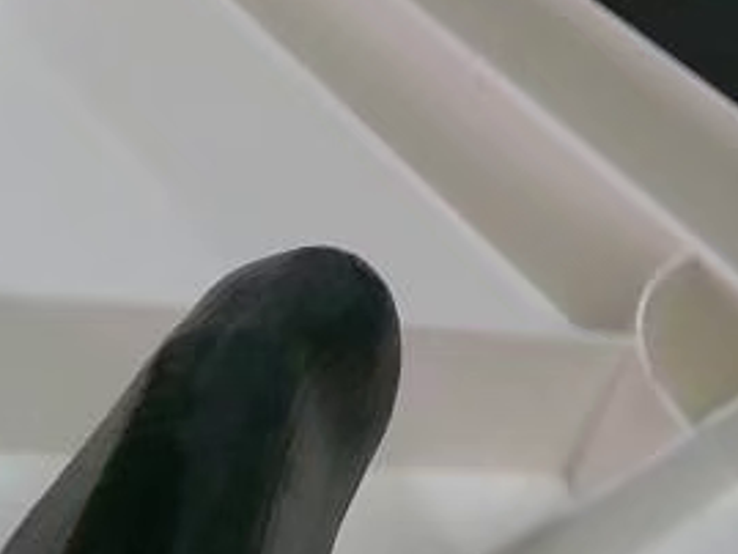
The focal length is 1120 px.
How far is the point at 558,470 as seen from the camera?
0.614 feet

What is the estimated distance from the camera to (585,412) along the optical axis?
188 mm

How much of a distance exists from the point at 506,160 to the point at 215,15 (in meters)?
0.087

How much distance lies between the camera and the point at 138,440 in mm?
70

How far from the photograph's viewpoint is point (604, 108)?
0.822 ft

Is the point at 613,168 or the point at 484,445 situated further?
the point at 613,168

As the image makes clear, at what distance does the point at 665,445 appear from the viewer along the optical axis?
6.90 inches

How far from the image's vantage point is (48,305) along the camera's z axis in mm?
164

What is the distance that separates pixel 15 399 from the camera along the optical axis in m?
0.165

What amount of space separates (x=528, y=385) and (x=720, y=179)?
7.7 cm

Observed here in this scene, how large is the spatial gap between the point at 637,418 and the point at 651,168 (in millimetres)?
76

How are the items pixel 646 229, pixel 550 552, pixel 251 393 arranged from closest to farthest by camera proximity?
1. pixel 251 393
2. pixel 550 552
3. pixel 646 229

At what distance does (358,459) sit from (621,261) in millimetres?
138

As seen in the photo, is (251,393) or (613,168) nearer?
(251,393)

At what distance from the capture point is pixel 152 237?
0.207 m

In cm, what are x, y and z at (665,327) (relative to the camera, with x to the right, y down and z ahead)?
(5.7, 1.0, 20.8)

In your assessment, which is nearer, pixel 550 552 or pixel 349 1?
pixel 550 552

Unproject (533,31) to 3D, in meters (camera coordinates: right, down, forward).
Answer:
(0.040, -0.060, 0.265)

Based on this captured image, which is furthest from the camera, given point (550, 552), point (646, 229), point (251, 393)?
point (646, 229)

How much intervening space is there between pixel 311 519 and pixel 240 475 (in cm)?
1.1

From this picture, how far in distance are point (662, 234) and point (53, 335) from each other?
118 millimetres

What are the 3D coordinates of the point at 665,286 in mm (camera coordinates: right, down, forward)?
(58, 2, 212)

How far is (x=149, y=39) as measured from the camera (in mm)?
261
